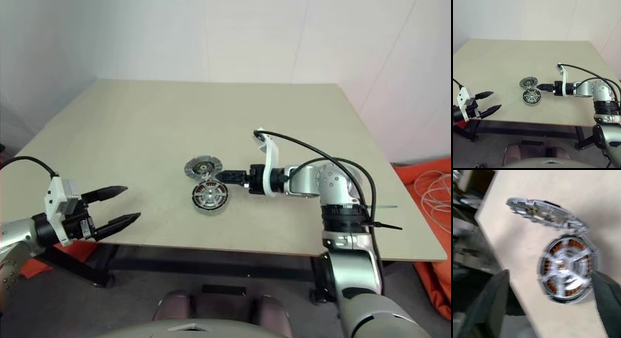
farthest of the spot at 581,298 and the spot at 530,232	the spot at 530,232
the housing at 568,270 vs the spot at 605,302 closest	the spot at 605,302
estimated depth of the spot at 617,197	0.178 m
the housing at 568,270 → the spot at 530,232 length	0.155 m
